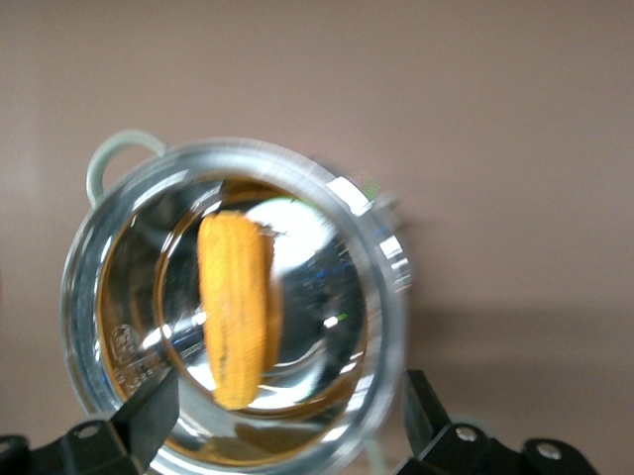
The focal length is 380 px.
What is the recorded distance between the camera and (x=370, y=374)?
9.66 inches

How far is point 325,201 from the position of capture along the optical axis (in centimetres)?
24.3

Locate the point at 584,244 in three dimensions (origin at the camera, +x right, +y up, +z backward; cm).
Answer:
(23.3, -0.5, -33.3)

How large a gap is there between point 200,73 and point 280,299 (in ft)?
0.832

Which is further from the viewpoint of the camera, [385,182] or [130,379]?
[385,182]

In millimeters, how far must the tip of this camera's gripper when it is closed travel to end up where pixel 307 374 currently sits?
170

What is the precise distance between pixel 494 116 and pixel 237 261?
0.862 feet

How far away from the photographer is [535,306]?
1.117 ft

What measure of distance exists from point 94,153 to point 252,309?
28.5 centimetres

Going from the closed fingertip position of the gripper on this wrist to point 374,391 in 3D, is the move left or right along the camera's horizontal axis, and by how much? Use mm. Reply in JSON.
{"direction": "right", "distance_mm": 46}

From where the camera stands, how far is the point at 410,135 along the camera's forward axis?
36.1 cm

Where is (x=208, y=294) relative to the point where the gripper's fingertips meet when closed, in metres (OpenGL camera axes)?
(-0.072, 0.018, -0.121)

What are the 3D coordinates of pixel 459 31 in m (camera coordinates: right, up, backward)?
(0.129, 0.193, -0.352)

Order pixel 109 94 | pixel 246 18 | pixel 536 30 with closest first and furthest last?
pixel 536 30 < pixel 246 18 < pixel 109 94

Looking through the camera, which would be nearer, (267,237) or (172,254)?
(267,237)

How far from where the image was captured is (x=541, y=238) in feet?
1.114

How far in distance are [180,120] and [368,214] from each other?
266 millimetres

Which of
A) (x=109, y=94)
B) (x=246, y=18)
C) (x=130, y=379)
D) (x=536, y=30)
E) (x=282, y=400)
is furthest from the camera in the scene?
(x=109, y=94)

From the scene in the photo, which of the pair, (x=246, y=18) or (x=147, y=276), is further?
(x=246, y=18)

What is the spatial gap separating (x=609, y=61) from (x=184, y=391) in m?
0.463

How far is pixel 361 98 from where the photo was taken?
369 mm

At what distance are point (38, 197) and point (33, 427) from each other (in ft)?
0.870

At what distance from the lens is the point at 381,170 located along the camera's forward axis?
365mm

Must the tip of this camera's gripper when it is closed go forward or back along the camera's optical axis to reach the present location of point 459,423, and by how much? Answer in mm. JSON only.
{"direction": "back", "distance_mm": 55}

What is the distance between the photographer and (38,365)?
0.437 meters

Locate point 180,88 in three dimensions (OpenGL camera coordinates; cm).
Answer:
(-14.7, 16.0, -40.4)

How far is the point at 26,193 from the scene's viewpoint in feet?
1.443
